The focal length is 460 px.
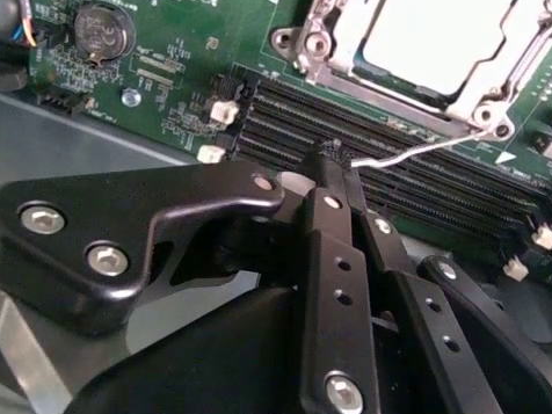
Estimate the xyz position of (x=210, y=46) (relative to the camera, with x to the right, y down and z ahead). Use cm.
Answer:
(-2.6, -6.3, 17.9)

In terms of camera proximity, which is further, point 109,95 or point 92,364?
point 109,95

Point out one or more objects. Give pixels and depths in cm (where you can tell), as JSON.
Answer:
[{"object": "round coin battery", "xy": [102, 31], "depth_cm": 17.5}, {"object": "thin wire locking lever", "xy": [425, 149]}, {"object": "cpu cover", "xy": [325, 7], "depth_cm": 15.9}]

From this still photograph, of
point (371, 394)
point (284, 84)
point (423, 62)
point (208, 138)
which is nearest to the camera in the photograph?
point (371, 394)

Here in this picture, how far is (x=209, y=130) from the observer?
0.656 feet

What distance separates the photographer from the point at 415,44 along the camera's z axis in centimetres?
15.9

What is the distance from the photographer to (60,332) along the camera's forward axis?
70 millimetres

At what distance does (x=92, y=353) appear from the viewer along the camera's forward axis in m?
0.069

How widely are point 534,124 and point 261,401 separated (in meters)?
0.165

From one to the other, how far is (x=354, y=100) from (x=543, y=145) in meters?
0.078

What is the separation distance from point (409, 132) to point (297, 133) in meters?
0.047

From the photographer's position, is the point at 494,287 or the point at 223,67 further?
the point at 494,287

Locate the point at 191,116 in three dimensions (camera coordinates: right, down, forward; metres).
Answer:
(-0.036, -0.039, 0.197)

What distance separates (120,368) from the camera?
6.3cm

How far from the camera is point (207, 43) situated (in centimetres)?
17.8

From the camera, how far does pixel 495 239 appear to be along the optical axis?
20.9 centimetres

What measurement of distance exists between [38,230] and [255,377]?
0.040 meters

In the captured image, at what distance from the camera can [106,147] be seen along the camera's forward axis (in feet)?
0.643
